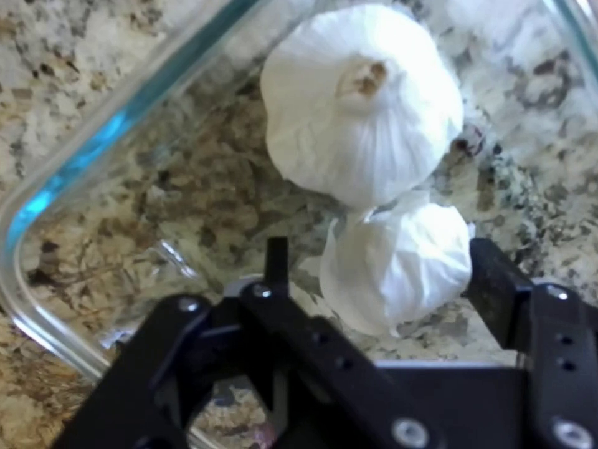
The spot at pixel (52, 33) sits 15.7 centimeters from the camera.
The scene depth at the spot at pixel (7, 316) is 20.3 centimeters.
The spot at pixel (356, 193) appears at a camera distance of 14.1 centimeters.
The camera sees the spot at pixel (389, 312) at a depth of 14.5 centimeters.
Measured point to point, the spot at pixel (389, 312) and the spot at pixel (526, 259) are 8.6 centimeters apart.
Between the spot at pixel (508, 276) and the spot at pixel (526, 259), the one lying at greater depth is the spot at pixel (526, 259).
The real-world distance between the spot at pixel (584, 226) and the spot at pixel (52, 33) is approximately 21.7 centimeters.
